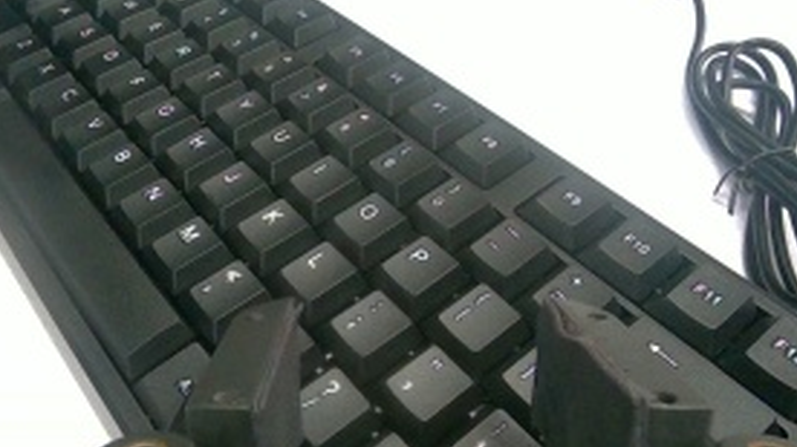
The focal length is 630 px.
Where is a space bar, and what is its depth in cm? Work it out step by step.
Position in the image: (128, 310)
Endpoints: (44, 252), (99, 216)
Size in pixels = √((99 - 44)² + (252 - 216)²) = 66 px
Actual size ≈ 1.6 cm
Distance = focal length · actual size / size in pixels = 630 · 1.6 / 66 = 15.3 cm
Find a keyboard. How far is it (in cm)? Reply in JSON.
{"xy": [220, 160], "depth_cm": 17.0}
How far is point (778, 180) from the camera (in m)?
0.169
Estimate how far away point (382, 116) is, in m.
0.182
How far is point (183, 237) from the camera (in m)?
0.154
